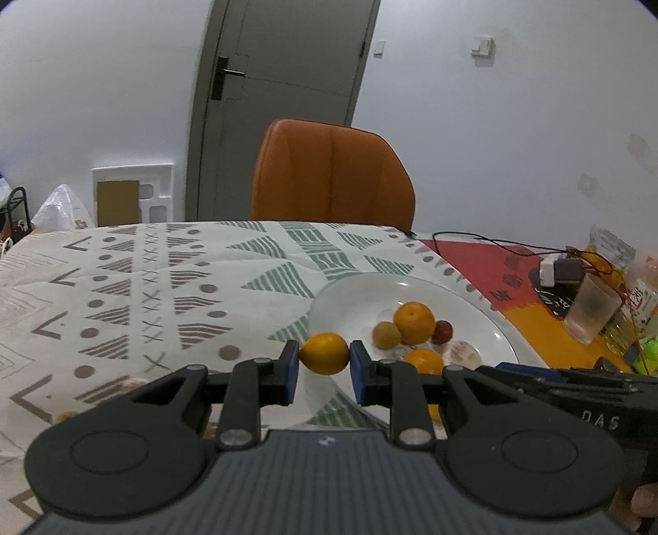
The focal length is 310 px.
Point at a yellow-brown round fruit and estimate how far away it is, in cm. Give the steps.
Location: (325, 353)
Opposite edges: (324, 333), (324, 374)
Span in pixels = 374 - 333 = 41 px
Actual span ~ 1.9 cm
Depth = focal length * actual span / span in pixels = 310 * 1.9 / 41 = 14.4 cm
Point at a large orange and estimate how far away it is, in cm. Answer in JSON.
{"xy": [414, 320], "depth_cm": 27.9}
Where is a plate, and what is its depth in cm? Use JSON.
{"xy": [355, 303], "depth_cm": 30.3}
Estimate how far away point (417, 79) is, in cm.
112.4
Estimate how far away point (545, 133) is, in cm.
66.8
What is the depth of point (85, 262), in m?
0.29
